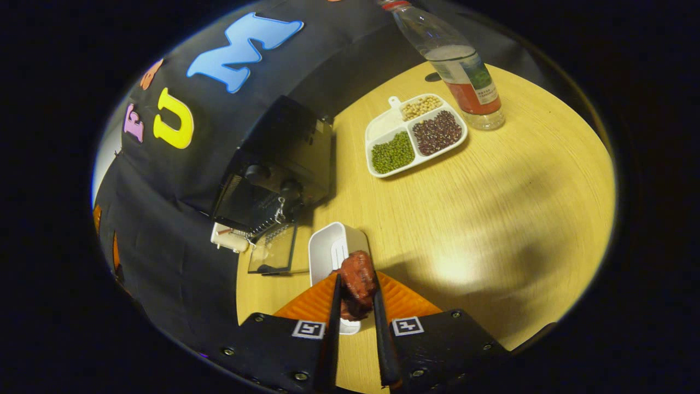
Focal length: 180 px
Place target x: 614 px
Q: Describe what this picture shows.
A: A gripper holds a reddish-brown item over a white container on a wooden table, with a black oven-like appliance, a divided dish of beans and a plastic bottle nearby.
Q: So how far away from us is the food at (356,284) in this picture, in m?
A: It's roughly 0.11 metres from the lens.
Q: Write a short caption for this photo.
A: Gripper at work on a wooden tabletop
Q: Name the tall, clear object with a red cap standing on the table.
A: A plastic bottle
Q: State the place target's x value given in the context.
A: 614 px
